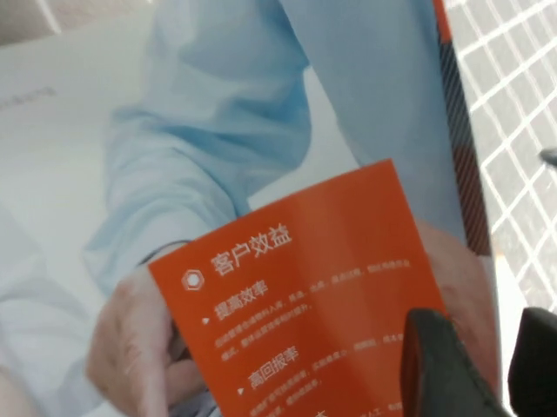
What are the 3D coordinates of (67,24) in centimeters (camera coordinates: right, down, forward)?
(-8.2, -7.5, 20.8)

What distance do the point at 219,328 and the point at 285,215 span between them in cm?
6.3

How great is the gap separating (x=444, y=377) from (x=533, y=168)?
368mm

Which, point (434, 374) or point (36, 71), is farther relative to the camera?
point (36, 71)

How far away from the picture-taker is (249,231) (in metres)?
0.228

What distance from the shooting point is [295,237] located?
240 millimetres

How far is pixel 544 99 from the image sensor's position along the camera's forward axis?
1.472ft

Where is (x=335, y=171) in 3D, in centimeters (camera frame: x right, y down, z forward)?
(3.1, -2.2, 27.0)

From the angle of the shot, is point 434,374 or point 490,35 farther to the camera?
point 490,35

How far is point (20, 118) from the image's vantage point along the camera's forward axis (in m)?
0.184

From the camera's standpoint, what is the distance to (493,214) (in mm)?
351

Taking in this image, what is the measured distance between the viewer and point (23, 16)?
0.196 meters

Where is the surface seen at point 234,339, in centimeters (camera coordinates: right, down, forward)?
(-1.6, 4.9, 20.7)

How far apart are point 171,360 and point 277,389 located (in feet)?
0.157

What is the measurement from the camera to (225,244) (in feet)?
0.715

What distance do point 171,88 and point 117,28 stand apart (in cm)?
3.1

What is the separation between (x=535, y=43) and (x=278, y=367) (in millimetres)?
407

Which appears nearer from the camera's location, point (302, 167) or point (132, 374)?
point (132, 374)

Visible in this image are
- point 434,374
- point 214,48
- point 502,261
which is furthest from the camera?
point 502,261

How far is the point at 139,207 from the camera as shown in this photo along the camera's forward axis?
200 millimetres

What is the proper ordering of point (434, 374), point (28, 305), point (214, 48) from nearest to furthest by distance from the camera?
point (434, 374)
point (28, 305)
point (214, 48)

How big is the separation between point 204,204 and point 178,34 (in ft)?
0.256

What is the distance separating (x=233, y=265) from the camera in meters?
0.217
